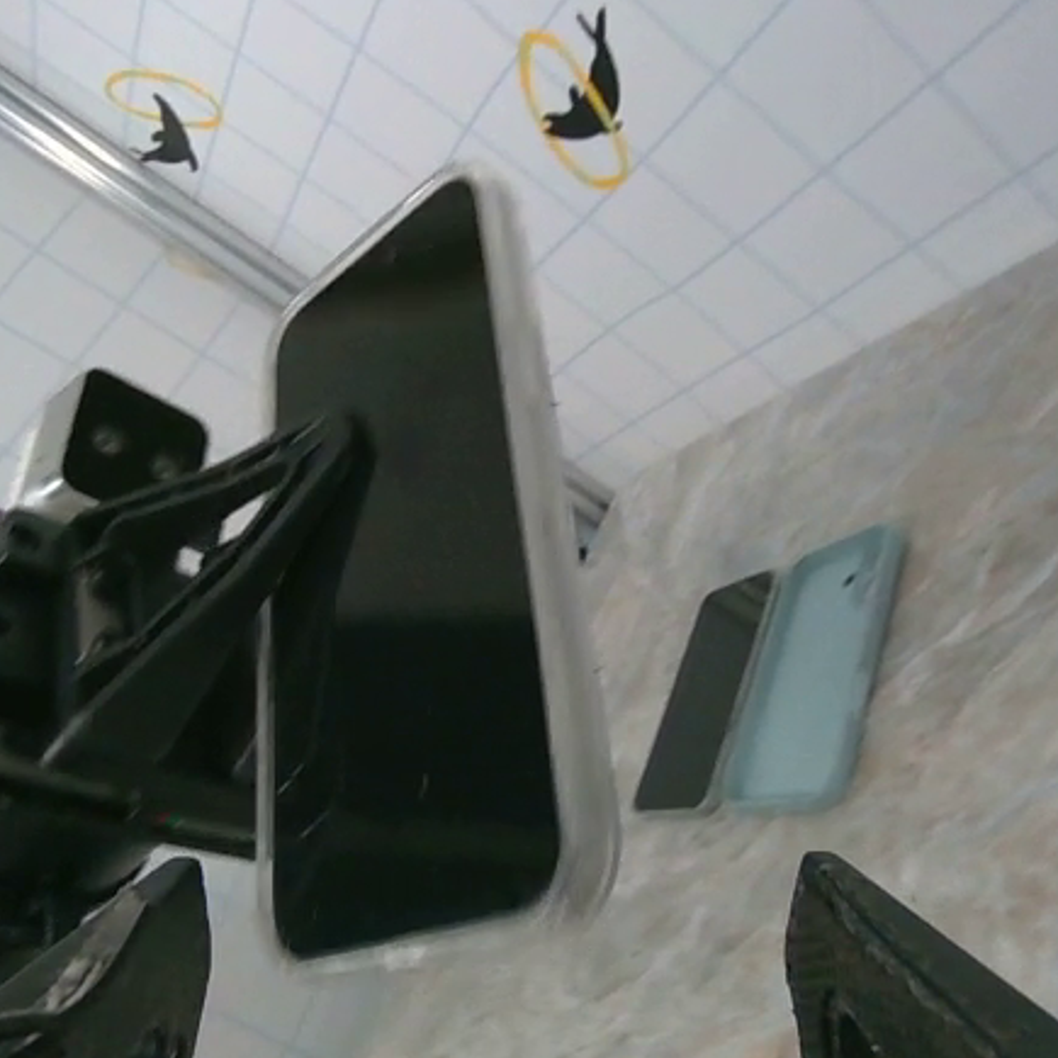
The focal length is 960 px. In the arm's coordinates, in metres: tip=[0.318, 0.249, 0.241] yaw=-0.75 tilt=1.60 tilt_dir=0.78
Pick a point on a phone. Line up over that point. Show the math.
Phone: at (436, 803)
Where the gripper would land: right of the picture
Gap right in the picture ≈ -0.025 m
Gap up in the picture ≈ 0.047 m
Picture right, in the arm's axes = (cos(yaw), sin(yaw)) = (cos(-0.75), sin(-0.75)) = (0.732, -0.682)
Picture up, in the arm's axes = (-sin(yaw), cos(yaw)) = (0.682, 0.732)
Move = gap right * picture right + gap up * picture up = -0.025 * (0.732, -0.682) + 0.047 * (0.682, 0.732) = (0.014, 0.051) m
Target = tip + move = (0.318, 0.249) + (0.014, 0.051) = (0.332, 0.300) m
Length of the move = sqrt(0.014^2 + 0.051^2) = 0.053 m
Lined up before the move (within 0.02 m)? 0.053 >= 0.02, so no
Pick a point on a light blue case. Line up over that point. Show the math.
Light blue case: at (789, 755)
Where the gripper would land: right of the picture
Gap right in the picture ≈ -0.074 m
Gap up in the picture ≈ 0.301 m
Picture right, in the arm's axes = (cos(yaw), sin(yaw)) = (cos(-0.75), sin(-0.75)) = (0.732, -0.682)
Picture up, in the arm's axes = (-sin(yaw), cos(yaw)) = (0.682, 0.732)
Move = gap right * picture right + gap up * picture up = -0.074 * (0.732, -0.682) + 0.301 * (0.682, 0.732) = (0.151, 0.271) m
Target = tip + move = (0.318, 0.249) + (0.151, 0.271) = (0.469, 0.520) m
Length of the move = sqrt(0.151^2 + 0.271^2) = 0.310 m
Lined up before the move (within 0.02 m)? 0.310 >= 0.02, so no
